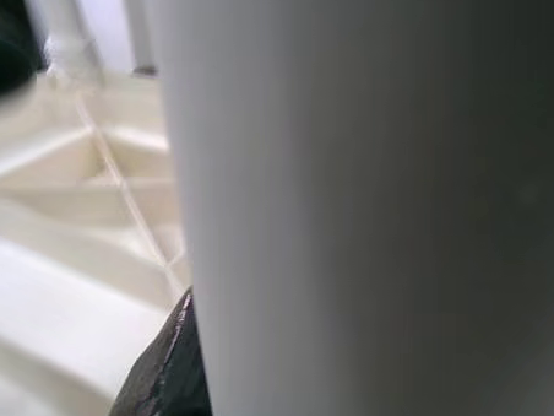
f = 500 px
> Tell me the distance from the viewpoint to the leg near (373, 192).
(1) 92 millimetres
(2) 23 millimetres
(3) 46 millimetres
(3) 46 millimetres
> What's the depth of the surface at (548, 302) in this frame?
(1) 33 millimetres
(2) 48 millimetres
(2) 48 millimetres
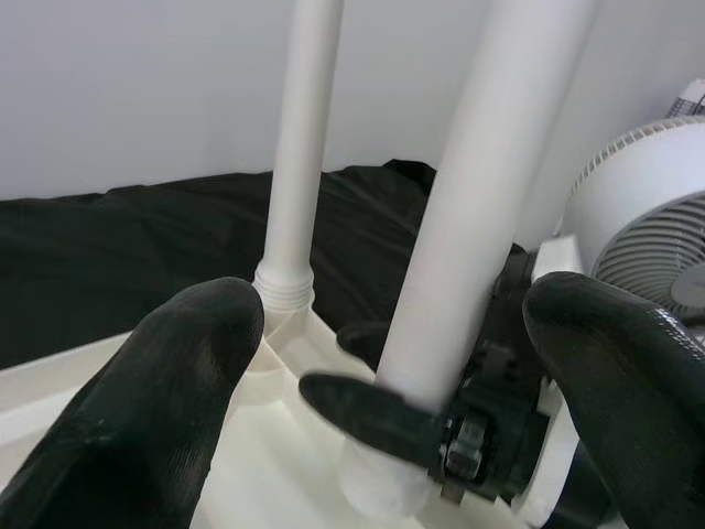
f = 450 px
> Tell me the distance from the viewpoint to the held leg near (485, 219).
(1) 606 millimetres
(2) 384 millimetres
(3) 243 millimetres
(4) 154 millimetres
(4) 154 millimetres
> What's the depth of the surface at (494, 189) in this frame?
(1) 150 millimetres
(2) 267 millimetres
(1) 150 millimetres
